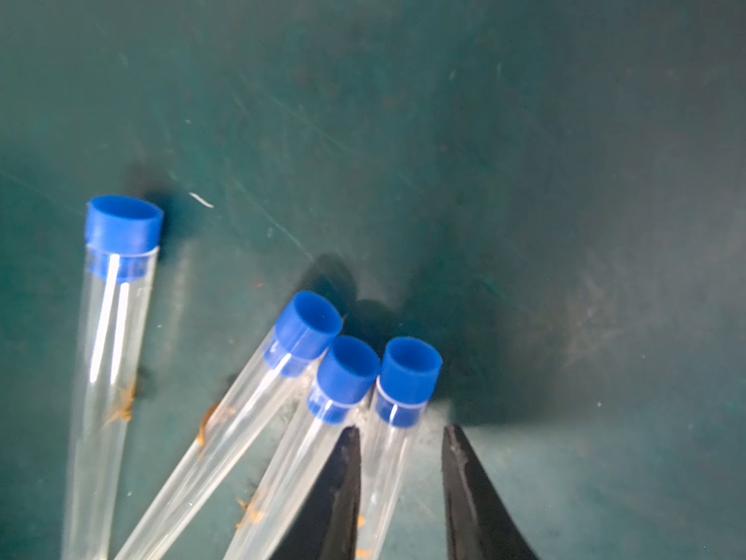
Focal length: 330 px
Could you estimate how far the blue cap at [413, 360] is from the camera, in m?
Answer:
approx. 0.089 m
